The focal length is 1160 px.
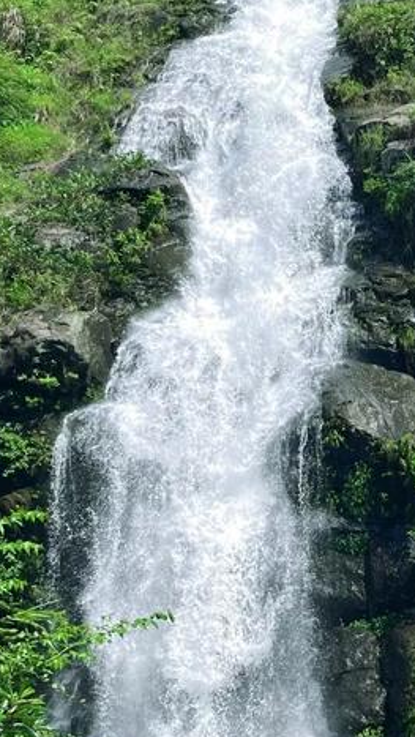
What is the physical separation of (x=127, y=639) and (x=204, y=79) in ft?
43.0

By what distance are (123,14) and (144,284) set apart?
1066 cm

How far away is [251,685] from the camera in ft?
45.1

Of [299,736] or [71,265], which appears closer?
[299,736]

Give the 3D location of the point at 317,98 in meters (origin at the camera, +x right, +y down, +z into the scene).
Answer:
(2.21, -5.41, 23.02)

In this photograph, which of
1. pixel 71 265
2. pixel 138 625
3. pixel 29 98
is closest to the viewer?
pixel 138 625

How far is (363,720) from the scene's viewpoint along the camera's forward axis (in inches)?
511

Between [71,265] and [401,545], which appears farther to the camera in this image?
[71,265]

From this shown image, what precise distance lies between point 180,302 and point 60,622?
12369mm

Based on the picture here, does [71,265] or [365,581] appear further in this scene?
[71,265]

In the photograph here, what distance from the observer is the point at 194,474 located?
1594cm

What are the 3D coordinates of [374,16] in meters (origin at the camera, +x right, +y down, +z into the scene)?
(3.45, -7.27, 23.63)

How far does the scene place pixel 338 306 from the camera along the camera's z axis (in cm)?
1747

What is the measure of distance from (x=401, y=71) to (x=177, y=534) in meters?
11.5

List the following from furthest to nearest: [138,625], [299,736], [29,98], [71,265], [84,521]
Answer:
[29,98] > [71,265] > [84,521] > [299,736] > [138,625]

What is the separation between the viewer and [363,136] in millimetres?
20014

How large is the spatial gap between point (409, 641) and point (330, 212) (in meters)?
9.01

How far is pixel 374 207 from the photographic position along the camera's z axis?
1936cm

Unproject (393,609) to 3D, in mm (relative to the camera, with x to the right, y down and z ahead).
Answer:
(2199, 2849, 13623)

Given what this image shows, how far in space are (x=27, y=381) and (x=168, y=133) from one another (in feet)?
23.7

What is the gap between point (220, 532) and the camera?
1515cm

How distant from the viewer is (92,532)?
15669mm

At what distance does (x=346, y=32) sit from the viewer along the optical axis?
24.3m
